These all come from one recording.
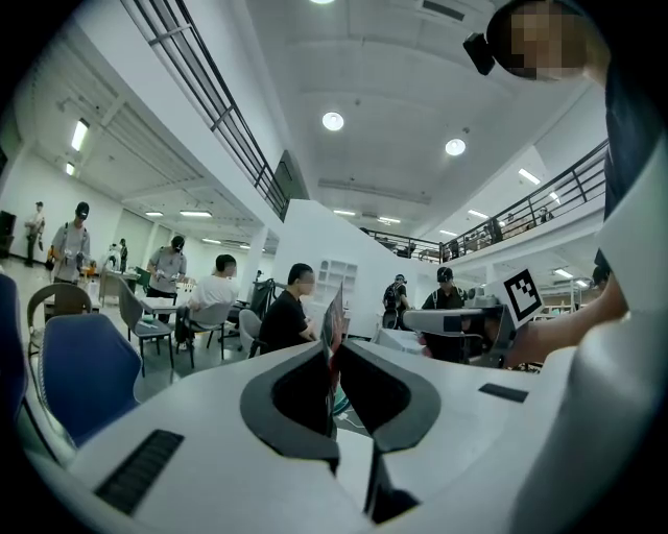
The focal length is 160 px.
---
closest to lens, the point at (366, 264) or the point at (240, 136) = point at (240, 136)
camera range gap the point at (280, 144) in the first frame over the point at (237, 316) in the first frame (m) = 1.70
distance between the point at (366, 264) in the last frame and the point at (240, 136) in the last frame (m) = 4.23
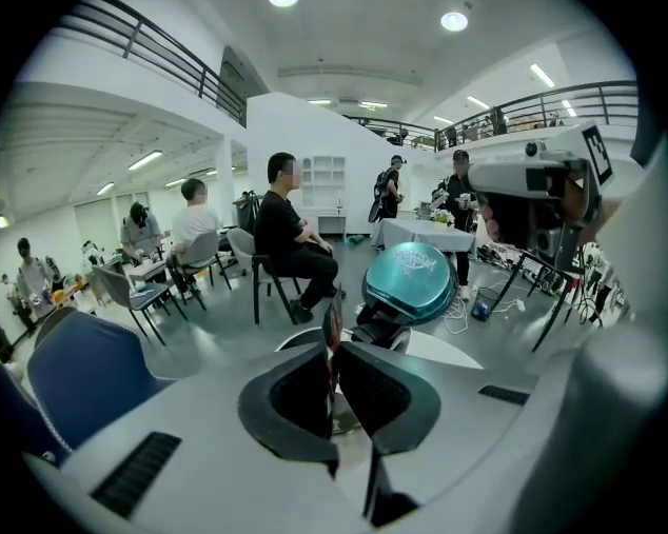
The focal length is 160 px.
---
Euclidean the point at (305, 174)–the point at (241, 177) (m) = 3.85
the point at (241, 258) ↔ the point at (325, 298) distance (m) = 1.01
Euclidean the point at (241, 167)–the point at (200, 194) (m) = 5.70
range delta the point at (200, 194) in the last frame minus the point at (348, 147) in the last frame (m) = -2.10
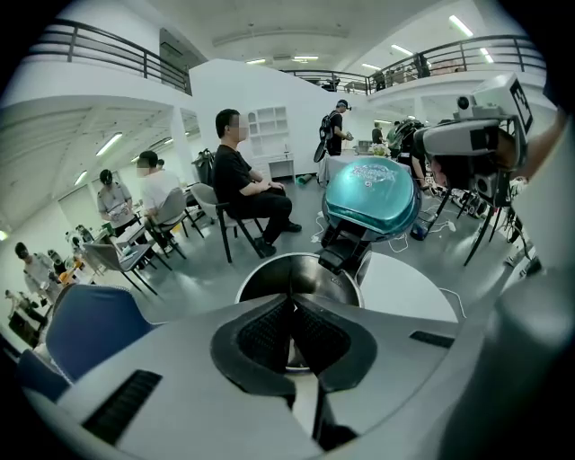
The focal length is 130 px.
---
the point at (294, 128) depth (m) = 3.22
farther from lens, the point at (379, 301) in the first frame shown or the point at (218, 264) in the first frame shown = point at (379, 301) in the first frame shown
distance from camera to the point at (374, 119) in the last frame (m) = 3.66
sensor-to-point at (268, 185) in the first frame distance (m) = 3.89
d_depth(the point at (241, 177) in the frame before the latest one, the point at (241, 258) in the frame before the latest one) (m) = 4.30
